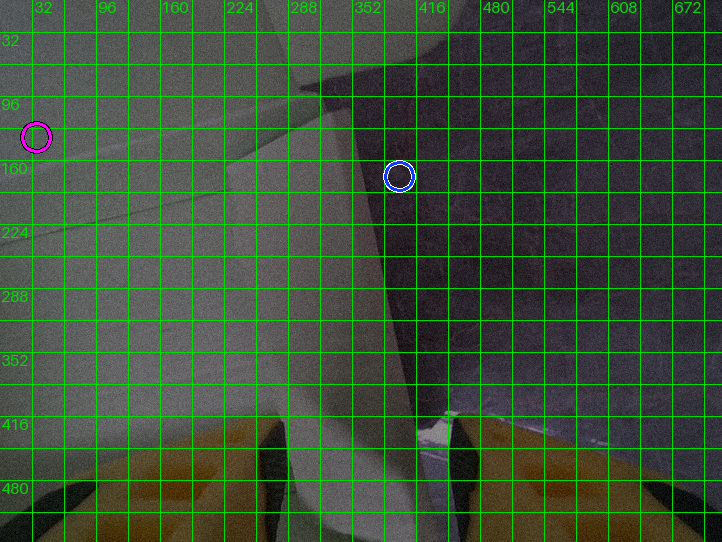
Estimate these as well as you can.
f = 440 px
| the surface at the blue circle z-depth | 135 millimeters. |
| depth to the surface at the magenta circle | 99 millimeters. |
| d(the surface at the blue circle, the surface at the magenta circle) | 92 millimeters. |
